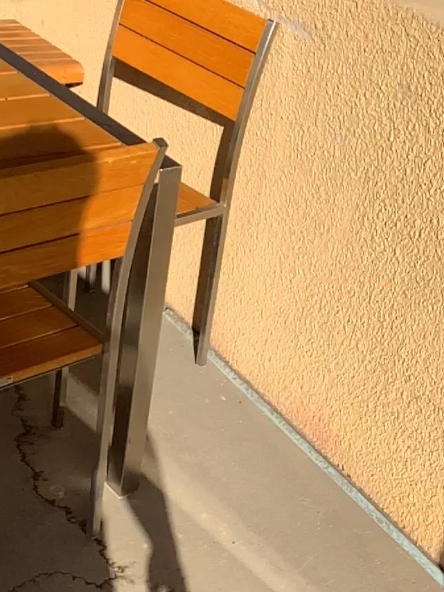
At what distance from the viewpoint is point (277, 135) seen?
97.3 inches

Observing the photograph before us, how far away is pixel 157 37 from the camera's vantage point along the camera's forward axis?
2587 mm

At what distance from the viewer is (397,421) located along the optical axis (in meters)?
2.30

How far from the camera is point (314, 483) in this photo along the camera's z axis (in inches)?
96.0

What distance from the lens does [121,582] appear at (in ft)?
6.81

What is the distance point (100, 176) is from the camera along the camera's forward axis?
1.73 metres

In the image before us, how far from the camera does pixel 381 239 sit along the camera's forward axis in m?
2.24

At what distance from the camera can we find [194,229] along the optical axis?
286 cm

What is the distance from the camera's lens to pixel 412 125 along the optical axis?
211 centimetres
